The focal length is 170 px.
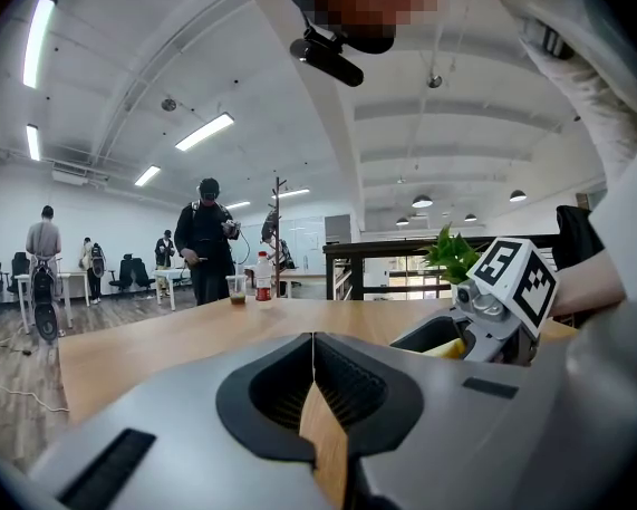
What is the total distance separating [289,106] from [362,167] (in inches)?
106.49

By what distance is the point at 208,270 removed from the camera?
53.90 inches

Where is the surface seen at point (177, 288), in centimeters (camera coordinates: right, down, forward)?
(-459.6, 112.1, 447.3)

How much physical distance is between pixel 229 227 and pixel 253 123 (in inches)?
108.61

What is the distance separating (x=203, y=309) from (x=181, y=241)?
1056mm

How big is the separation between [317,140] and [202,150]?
111.42 inches

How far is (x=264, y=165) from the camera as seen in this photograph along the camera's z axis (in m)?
4.405

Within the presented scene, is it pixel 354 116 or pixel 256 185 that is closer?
pixel 354 116

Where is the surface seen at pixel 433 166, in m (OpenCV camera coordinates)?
(3.433, -2.602, 4.125)

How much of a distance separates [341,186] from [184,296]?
589.0cm

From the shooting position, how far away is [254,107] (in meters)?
2.338

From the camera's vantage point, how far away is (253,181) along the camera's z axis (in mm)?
5255

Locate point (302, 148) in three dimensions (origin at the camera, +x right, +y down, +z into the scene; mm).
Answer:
(-378, -2676, 3802)

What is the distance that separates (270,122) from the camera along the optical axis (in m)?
2.786

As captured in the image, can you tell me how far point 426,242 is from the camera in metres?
0.769

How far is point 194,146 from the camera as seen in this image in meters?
2.987

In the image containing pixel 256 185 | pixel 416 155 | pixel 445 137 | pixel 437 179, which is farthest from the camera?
pixel 256 185

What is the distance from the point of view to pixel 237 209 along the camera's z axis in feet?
20.275

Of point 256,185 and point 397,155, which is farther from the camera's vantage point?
point 256,185

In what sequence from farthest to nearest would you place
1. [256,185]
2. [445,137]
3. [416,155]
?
1. [256,185]
2. [416,155]
3. [445,137]

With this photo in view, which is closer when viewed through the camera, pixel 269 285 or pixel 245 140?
pixel 269 285

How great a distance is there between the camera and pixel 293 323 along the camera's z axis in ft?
1.624

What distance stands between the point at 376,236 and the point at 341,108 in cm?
621.0
